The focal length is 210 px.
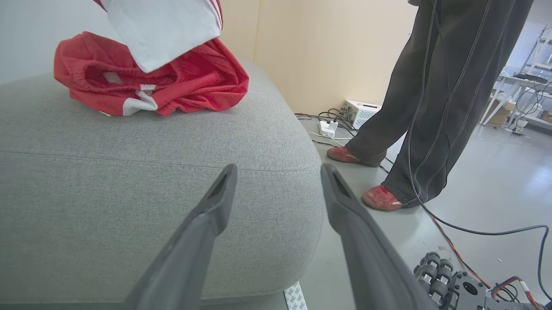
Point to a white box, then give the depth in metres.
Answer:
(360, 112), 1.420 metres

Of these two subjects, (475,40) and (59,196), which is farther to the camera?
(475,40)

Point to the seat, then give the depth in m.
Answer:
(130, 172), 0.222 m

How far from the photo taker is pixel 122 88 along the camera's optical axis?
24.9cm

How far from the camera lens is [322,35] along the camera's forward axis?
1.268 m

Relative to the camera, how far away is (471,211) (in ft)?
2.680

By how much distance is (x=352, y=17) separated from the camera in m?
1.250

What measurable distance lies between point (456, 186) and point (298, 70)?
3.539 feet

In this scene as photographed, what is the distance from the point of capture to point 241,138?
0.281m

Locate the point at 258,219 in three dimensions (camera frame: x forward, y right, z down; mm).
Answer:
(260, -23, 68)

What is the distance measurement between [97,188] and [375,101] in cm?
173.2

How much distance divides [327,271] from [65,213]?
49.1cm

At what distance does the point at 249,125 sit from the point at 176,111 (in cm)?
10.3

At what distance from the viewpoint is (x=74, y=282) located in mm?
233

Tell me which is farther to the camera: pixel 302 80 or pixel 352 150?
pixel 302 80

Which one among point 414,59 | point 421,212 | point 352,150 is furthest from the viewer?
point 352,150

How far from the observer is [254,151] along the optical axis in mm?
275

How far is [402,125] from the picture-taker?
81.3 cm

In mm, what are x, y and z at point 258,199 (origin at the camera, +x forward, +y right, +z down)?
(258, -22, 42)
